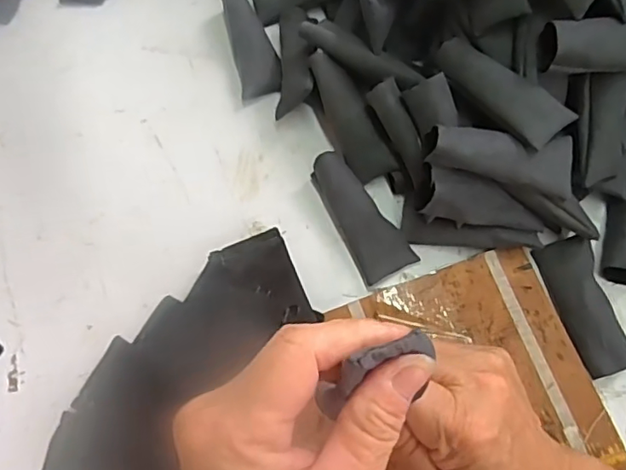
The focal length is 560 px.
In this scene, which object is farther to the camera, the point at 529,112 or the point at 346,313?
the point at 346,313

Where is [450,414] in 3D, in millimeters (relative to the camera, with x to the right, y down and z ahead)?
(56, 72, 218)

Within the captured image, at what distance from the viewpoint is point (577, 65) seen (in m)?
0.35

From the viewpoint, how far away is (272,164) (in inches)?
18.48

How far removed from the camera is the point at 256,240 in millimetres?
425

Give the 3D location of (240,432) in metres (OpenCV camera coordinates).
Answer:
(-0.019, 0.055, 0.158)

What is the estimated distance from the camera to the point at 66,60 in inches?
20.92

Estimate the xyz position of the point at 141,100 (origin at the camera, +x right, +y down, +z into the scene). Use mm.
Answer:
(-142, -114, 505)

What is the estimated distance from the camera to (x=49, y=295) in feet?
1.46

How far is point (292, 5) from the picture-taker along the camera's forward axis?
511 millimetres

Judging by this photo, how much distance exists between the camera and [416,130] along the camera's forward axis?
15.82 inches

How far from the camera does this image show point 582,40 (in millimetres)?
344

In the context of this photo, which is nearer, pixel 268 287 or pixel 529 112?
pixel 529 112

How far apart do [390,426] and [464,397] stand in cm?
6.4

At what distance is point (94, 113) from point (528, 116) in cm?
35.7

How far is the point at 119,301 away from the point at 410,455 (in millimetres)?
275

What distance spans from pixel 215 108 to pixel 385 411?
0.37 meters

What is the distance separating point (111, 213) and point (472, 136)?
28.7cm

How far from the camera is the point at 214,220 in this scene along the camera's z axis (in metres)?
0.46
